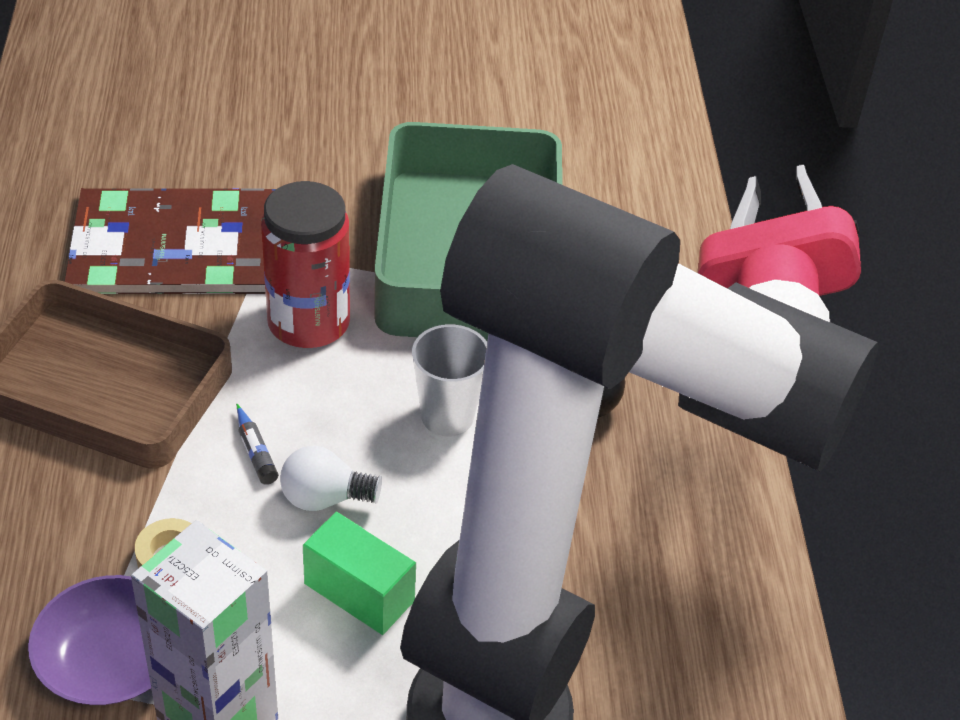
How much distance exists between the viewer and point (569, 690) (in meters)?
1.25

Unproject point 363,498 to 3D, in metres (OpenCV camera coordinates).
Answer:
(-0.101, 0.120, 1.379)

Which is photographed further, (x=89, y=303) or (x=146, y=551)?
(x=89, y=303)

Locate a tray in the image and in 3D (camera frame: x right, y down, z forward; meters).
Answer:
(108, 372), at (-0.348, 0.012, 1.496)

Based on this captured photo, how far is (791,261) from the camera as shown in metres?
1.20

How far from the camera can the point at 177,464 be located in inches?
56.25

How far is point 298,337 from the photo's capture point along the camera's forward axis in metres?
1.52

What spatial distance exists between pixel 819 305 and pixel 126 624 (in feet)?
2.01

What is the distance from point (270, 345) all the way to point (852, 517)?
1396 millimetres

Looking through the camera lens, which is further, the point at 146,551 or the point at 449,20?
the point at 449,20

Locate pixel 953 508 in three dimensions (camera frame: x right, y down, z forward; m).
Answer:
(0.788, 0.247, 2.659)

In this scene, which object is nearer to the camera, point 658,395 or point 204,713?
point 204,713

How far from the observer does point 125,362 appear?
59.29 inches

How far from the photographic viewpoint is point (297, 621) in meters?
1.32

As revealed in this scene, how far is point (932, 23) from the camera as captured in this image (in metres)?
3.63

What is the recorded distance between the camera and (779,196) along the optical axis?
10.451 ft

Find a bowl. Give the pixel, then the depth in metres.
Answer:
(91,643), 1.292 metres

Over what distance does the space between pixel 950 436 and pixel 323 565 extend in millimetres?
1742

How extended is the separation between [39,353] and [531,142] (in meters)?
0.55
